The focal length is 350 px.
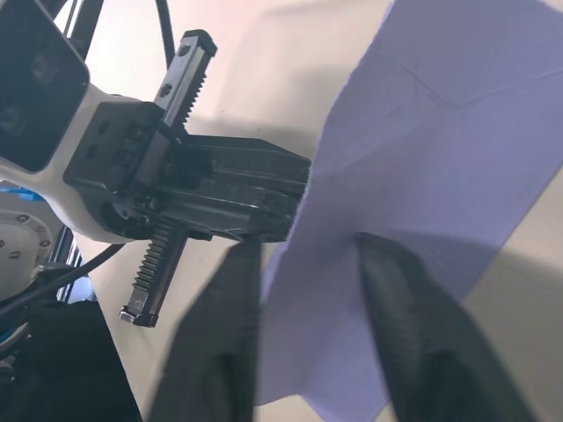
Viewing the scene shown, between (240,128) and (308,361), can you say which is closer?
(308,361)

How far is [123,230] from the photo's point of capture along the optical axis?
139mm

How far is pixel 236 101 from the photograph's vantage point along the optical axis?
21.7cm

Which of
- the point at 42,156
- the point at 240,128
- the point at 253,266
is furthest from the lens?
the point at 240,128

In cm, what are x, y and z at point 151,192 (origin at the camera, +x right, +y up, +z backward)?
(-4.8, 0.6, -12.7)

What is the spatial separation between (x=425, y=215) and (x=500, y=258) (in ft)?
0.078

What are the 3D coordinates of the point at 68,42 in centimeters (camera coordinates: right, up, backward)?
(-7.1, 5.5, -11.3)

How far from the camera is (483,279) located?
9.7 cm

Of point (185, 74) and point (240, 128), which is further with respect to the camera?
point (240, 128)

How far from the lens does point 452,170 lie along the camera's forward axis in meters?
0.096

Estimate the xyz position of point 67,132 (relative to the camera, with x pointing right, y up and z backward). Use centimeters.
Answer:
(-7.8, 2.8, -12.3)

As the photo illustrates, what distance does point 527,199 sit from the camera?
92 millimetres

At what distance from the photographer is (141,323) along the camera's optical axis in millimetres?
138

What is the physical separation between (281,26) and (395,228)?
0.154 m

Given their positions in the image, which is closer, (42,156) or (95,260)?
(42,156)

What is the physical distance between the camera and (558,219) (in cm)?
9.0

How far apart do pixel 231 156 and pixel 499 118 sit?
0.272 ft

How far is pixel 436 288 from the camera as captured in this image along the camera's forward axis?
2.82 inches

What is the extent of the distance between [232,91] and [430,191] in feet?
0.533

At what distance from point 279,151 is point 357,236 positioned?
0.035 metres

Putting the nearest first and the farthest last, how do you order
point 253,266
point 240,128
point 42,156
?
point 253,266, point 42,156, point 240,128

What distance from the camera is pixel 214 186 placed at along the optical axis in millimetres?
118
